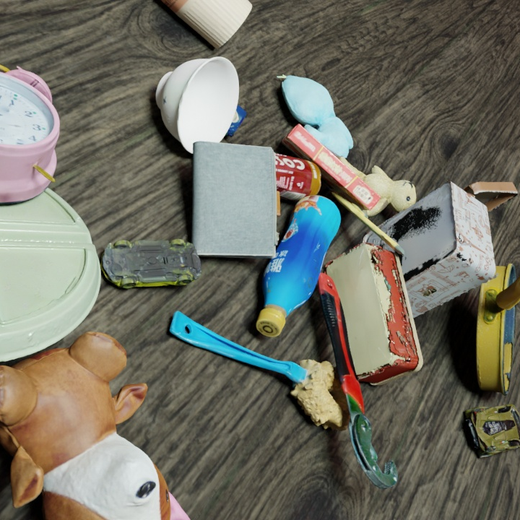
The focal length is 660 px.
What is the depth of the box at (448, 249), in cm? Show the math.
Opposite edges: (400, 244), (514, 186)
Real size: about 18.6 cm
Apparent size = sqrt((514 - 400)^2 + (244 - 186)^2) = 128 px
Depth = focal length * real size / apparent size = 660 * 18.6 / 128 = 95.9 cm
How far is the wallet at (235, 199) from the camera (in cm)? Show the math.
Opposite edges: (235, 144), (235, 257)
Real size: about 13.1 cm
Apparent size = 257 - 144 = 113 px
Depth = focal length * real size / apparent size = 660 * 13.1 / 113 = 76.5 cm
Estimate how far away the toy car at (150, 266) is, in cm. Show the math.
Opposite edges: (101, 264), (200, 262)
Real size: about 10.2 cm
Apparent size = sqrt((200 - 101)^2 + (264 - 262)^2) = 99 px
Depth = focal length * real size / apparent size = 660 * 10.2 / 99 = 68.0 cm
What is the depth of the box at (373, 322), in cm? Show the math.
Opposite edges: (355, 246), (394, 377)
Real size: about 17.5 cm
Apparent size = sqrt((394 - 355)^2 + (377 - 246)^2) = 137 px
Depth = focal length * real size / apparent size = 660 * 17.5 / 137 = 84.3 cm
